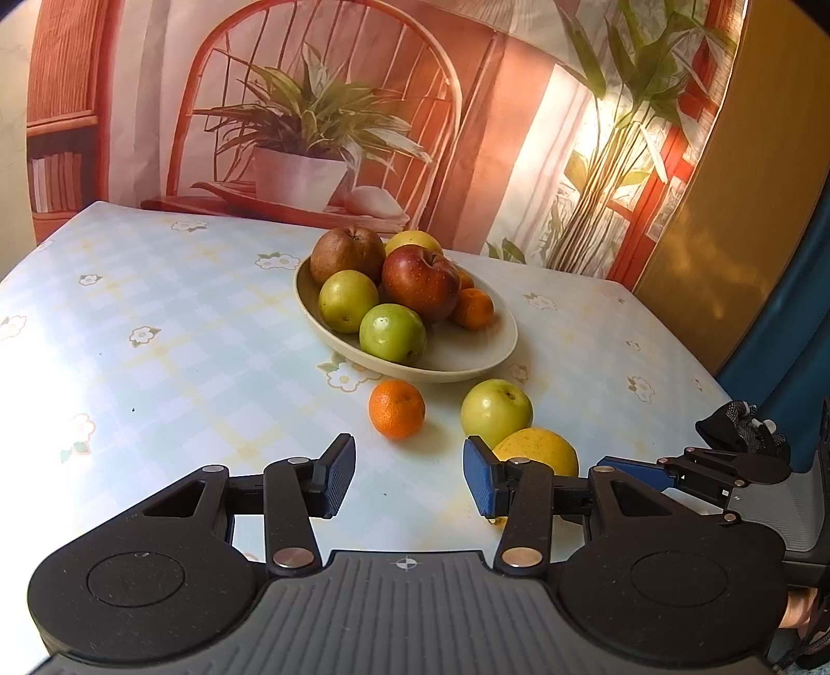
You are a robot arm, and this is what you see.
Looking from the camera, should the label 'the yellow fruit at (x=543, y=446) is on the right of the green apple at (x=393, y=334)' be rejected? No.
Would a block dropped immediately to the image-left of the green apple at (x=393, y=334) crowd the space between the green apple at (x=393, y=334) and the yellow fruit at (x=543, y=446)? No.
